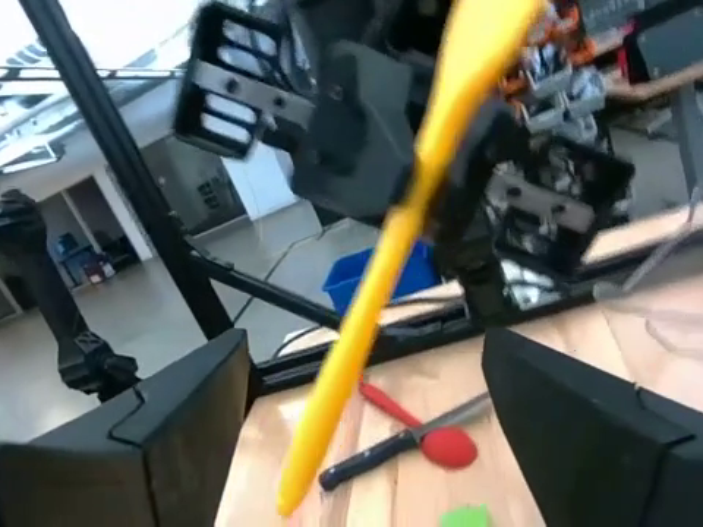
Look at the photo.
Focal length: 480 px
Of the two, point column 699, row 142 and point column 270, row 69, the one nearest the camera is point column 270, row 69.
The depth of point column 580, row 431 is 7 cm.
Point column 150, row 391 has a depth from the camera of 7 cm.
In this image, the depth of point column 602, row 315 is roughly 56 cm.
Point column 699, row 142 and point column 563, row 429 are 287 cm apart.
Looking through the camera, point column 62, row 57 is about 54 cm away.
